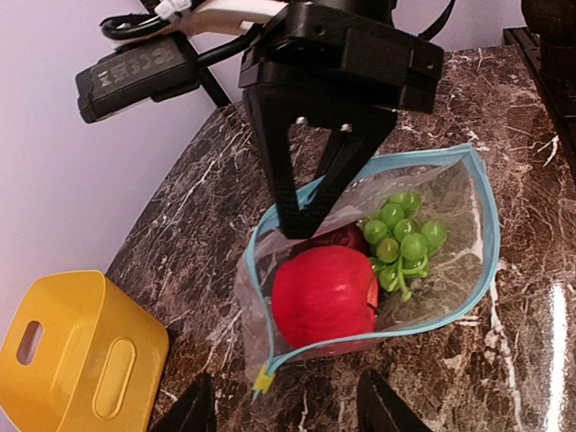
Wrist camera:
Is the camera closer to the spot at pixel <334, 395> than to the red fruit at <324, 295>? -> No
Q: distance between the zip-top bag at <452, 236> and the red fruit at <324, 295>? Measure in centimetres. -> 16.6 cm
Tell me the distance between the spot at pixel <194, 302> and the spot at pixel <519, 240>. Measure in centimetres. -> 36.3 cm
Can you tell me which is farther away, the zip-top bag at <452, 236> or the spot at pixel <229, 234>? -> The spot at pixel <229, 234>
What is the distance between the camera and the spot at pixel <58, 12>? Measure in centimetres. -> 43.9 cm
